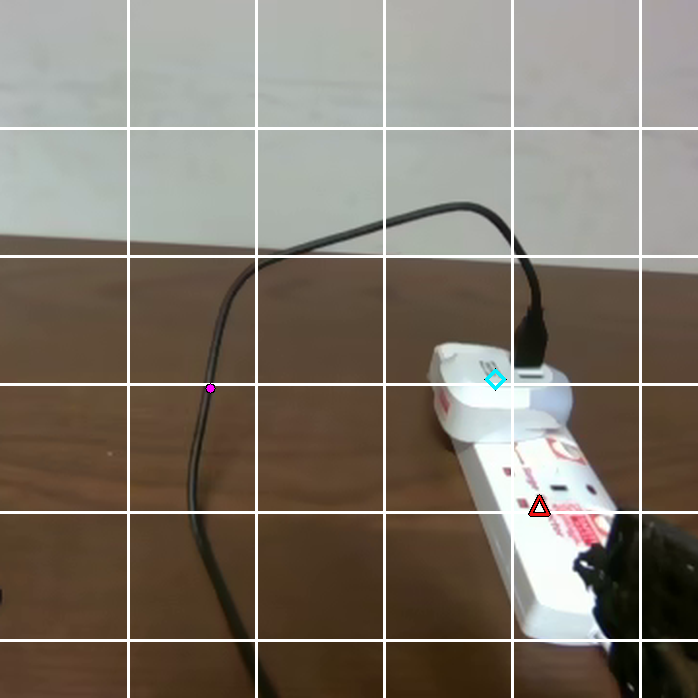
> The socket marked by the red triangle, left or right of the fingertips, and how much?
127 millimeters to the right
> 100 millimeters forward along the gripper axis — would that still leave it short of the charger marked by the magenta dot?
yes
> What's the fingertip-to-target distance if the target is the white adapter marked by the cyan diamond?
267 millimeters
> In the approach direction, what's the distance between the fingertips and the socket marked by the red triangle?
170 millimeters
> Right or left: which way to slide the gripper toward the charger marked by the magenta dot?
left
